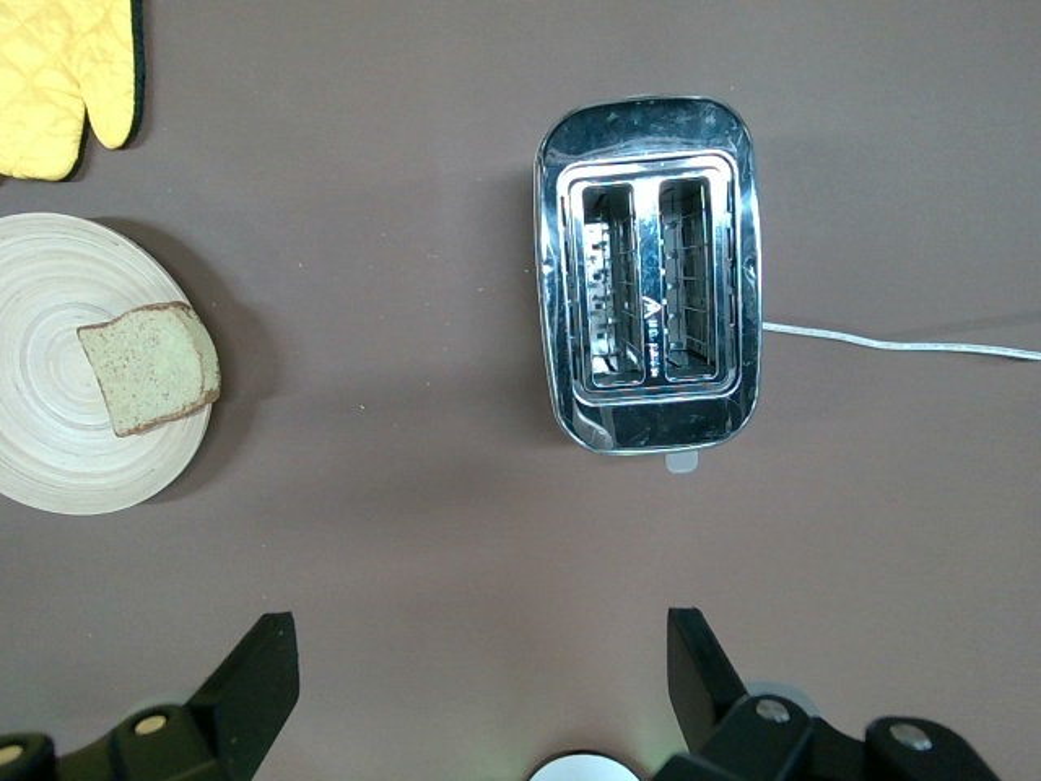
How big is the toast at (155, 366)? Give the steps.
True span ≈ 11.1 cm
Edge pixels: (135, 310), (175, 420)
Span in the image = √((175 - 135)² + (420 - 310)²) = 117 px
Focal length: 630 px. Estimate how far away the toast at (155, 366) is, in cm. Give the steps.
Depth = focal length · true span / span in the image = 630 · 11.1 / 117 = 59.8 cm
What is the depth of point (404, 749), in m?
0.726
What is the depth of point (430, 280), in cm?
62.7
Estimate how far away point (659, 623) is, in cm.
68.0
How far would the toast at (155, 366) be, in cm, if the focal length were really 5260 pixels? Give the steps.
Depth = focal length · true span / span in the image = 5260 · 11.1 / 117 = 499.0 cm
